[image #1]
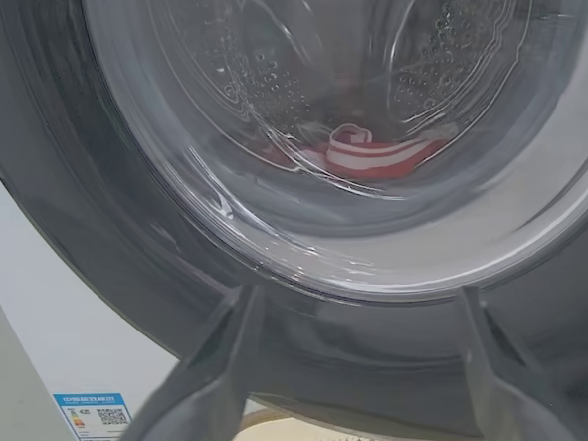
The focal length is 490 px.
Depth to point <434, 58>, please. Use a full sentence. The estimated depth of point <434, 58> from the camera is 34.8 cm.
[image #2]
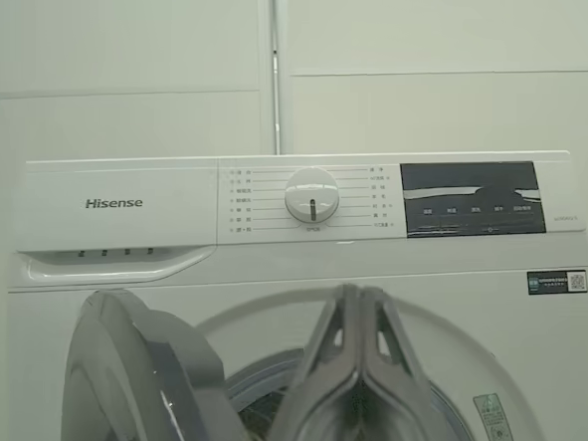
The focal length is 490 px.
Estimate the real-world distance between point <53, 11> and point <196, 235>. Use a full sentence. distance from point <53, 11> to point <196, 235> is roughly 89.6 cm
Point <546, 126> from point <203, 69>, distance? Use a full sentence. The vector from point <546, 126> to point <203, 69> has a length of 74.9 cm.
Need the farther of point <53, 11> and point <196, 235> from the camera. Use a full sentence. Checking point <53, 11> against point <196, 235>, the farther from the camera turns out to be point <53, 11>.
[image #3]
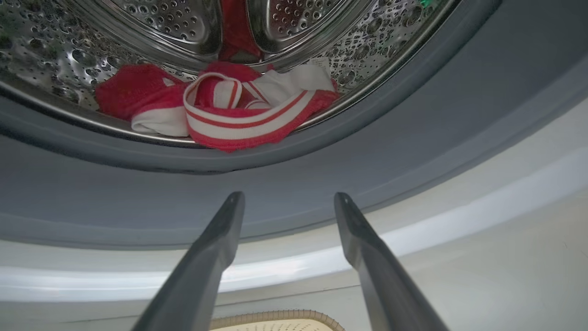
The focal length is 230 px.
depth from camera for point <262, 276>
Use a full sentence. The camera is separated from point <262, 276> by 18.6 cm.
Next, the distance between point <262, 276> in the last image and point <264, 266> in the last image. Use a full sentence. The segment joining point <262, 276> in the last image and point <264, 266> in the last image has a length of 0.8 cm.
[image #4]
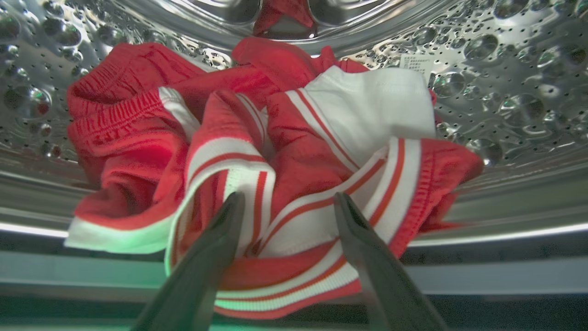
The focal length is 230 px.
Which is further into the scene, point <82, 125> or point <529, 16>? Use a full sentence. Of point <82, 125> and point <529, 16>, the camera is farther from point <529, 16>.
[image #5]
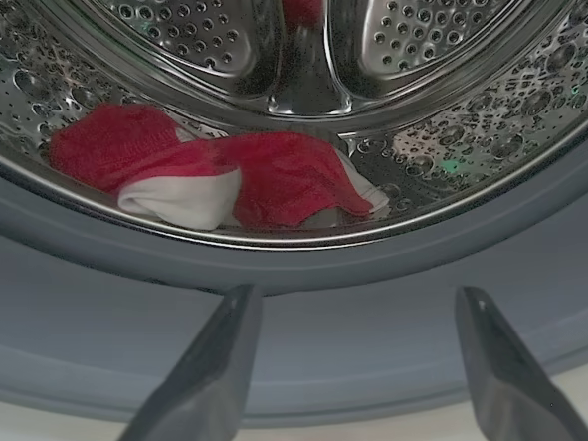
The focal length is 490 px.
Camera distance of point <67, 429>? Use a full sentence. Seen from the camera, point <67, 429> lies at a depth of 16.6 cm.
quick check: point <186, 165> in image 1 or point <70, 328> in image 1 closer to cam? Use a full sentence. Looking at point <186, 165> in image 1 and point <70, 328> in image 1, the camera sits closer to point <186, 165> in image 1.
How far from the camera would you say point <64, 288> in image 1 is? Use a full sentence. Point <64, 288> in image 1 has a depth from the camera of 40.9 cm.
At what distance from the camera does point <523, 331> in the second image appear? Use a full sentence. Along the camera's viewing axis, point <523, 331> in the second image is 43.9 cm out.
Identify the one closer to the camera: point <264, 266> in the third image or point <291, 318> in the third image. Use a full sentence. The nearer to the camera, of point <264, 266> in the third image and point <291, 318> in the third image, is point <264, 266> in the third image.
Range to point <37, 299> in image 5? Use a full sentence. The distance between the lens and point <37, 299> in image 5 is 15.5 cm.
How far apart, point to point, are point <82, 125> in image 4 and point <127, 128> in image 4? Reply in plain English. Straight-line distance, point <82, 125> in image 4 to point <127, 128> in image 4: 2.9 cm.
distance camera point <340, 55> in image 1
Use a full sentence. Along the camera's viewing axis, point <340, 55> in image 1 is 35.9 cm out.
